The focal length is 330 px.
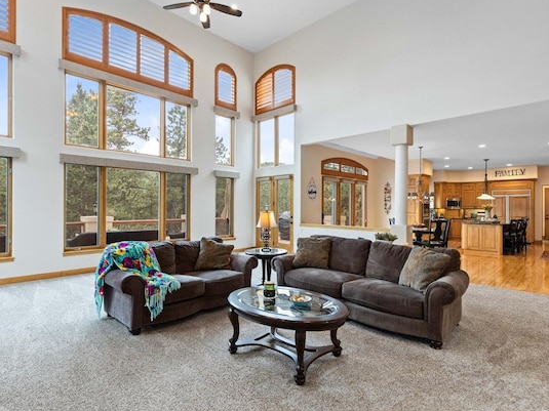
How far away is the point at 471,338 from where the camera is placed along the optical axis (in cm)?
325

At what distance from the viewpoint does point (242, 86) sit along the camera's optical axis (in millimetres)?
9423

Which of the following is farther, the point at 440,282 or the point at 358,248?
the point at 358,248

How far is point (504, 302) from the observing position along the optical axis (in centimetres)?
445

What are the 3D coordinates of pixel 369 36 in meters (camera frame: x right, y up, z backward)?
(2.08, 3.69, -7.05)

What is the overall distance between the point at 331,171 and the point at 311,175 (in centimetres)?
99

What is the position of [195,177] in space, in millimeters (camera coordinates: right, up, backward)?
(-1985, 698, -8224)

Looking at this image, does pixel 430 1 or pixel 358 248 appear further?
pixel 430 1

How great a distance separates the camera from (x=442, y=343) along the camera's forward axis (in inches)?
121

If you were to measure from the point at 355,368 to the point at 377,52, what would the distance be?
6.45 m

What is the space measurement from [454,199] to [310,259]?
10.7 meters

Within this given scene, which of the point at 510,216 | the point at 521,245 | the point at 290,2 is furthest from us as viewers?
the point at 510,216

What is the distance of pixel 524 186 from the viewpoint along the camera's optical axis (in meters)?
11.7

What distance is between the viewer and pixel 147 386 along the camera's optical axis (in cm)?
239

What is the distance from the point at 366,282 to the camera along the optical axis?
12.2 feet

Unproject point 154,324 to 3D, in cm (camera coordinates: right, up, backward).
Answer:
(-129, -128, -352)

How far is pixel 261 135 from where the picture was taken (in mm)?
9589

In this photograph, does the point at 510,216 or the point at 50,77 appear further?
the point at 510,216

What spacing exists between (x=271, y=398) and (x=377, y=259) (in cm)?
239

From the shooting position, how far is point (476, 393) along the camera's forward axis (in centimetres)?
231

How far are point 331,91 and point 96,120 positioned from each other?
17.0 ft

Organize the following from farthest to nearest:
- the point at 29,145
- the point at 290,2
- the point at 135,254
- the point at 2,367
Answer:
the point at 290,2, the point at 29,145, the point at 135,254, the point at 2,367

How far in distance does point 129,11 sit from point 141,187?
377 cm
